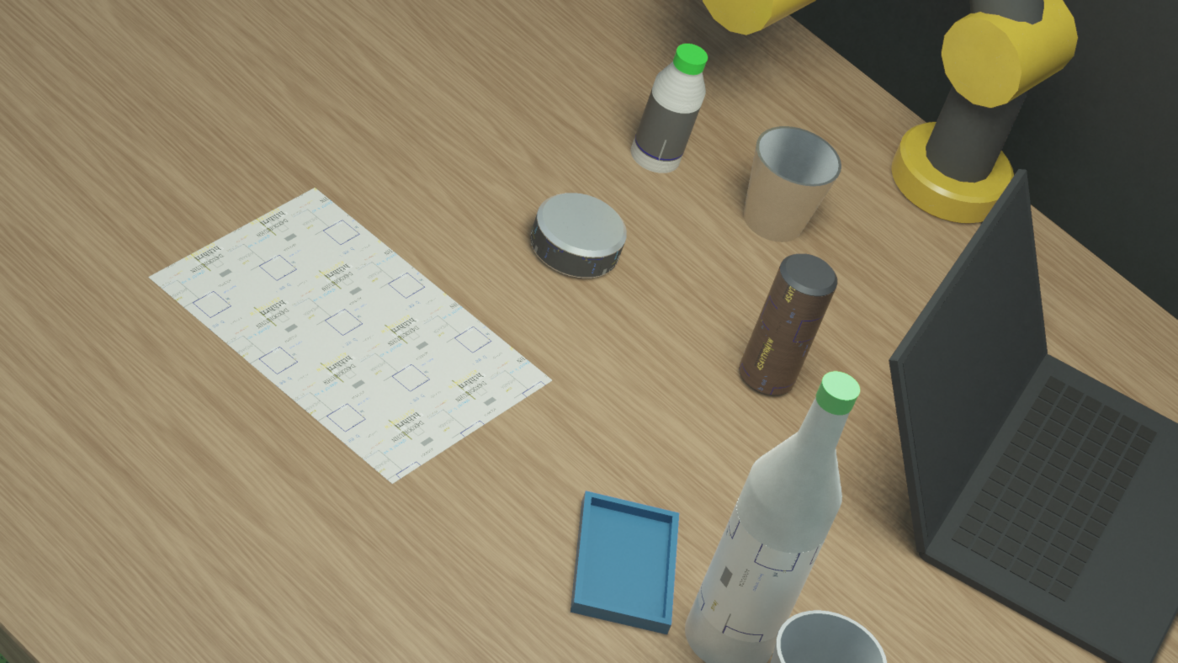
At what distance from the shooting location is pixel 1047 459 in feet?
9.205

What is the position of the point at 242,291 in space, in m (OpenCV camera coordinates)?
(-0.303, -0.035, 2.708)

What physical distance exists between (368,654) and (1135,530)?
739mm

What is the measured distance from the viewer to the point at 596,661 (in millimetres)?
2507

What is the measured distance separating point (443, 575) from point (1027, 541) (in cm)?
53.9

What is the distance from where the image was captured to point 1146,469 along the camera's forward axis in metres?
2.832

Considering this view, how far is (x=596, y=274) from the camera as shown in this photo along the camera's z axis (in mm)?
2834

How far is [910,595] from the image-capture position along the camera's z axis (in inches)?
104.49

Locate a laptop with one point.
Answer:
(1034, 457)

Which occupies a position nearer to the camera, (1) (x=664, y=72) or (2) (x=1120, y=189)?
(1) (x=664, y=72)

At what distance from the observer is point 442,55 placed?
9.901 feet

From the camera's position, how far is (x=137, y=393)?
2.588 m

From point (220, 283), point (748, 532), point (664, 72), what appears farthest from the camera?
point (664, 72)

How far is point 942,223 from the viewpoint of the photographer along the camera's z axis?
3.032 meters

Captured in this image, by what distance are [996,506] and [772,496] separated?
0.398 meters

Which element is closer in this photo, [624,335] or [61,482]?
[61,482]

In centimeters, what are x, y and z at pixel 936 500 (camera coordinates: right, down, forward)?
(30.2, 14.7, 269.1)

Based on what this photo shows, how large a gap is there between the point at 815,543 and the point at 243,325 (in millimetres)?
560

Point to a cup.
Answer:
(788, 182)
